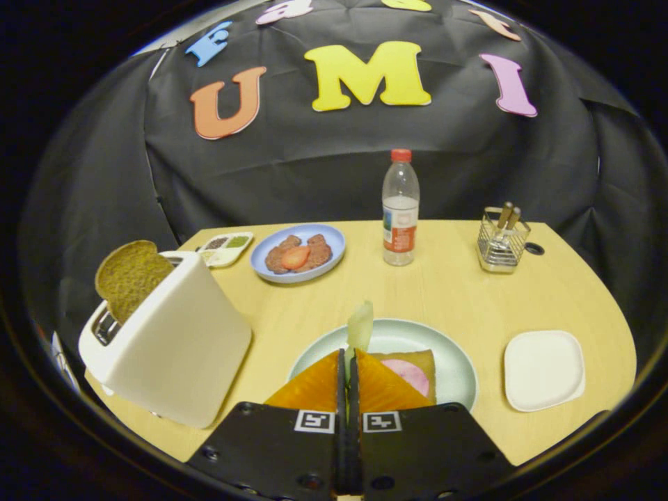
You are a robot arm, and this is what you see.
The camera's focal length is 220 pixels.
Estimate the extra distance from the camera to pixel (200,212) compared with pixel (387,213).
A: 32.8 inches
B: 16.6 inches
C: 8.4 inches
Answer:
B
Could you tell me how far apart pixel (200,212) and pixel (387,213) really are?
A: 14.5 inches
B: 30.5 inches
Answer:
B
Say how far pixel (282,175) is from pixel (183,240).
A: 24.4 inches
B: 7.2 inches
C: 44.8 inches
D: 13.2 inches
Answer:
A
